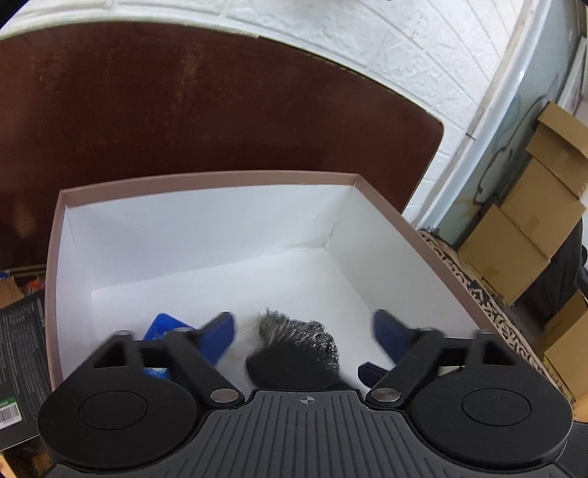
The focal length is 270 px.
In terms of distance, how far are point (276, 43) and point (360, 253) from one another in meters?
0.25

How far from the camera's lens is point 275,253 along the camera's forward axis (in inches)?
13.30

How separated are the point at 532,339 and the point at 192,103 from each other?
2178 millimetres

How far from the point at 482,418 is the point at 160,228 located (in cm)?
24.3

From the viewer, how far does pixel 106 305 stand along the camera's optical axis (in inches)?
8.20

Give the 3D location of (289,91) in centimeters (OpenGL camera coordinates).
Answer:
(-1.4, 15.0, -22.8)

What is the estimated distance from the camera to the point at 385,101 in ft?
0.96

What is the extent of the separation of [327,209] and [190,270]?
171mm

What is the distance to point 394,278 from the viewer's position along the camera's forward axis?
0.962ft

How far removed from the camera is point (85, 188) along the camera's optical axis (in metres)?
0.14

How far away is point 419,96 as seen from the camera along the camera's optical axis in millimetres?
373

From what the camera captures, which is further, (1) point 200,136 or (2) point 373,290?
(2) point 373,290

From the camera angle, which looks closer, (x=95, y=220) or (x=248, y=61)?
(x=95, y=220)

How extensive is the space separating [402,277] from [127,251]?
0.28 metres

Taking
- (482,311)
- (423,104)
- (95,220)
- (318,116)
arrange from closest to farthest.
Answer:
(95,220)
(482,311)
(318,116)
(423,104)

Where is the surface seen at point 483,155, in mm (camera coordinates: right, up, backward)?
(517, 273, -641)

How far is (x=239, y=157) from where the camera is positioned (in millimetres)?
255

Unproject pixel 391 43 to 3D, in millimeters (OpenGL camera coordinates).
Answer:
(115, 271, -274)

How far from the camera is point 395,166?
395 mm

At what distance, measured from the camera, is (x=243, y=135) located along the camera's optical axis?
23.8 cm

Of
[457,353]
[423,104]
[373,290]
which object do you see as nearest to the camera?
[457,353]

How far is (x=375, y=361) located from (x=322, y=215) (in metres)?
0.18
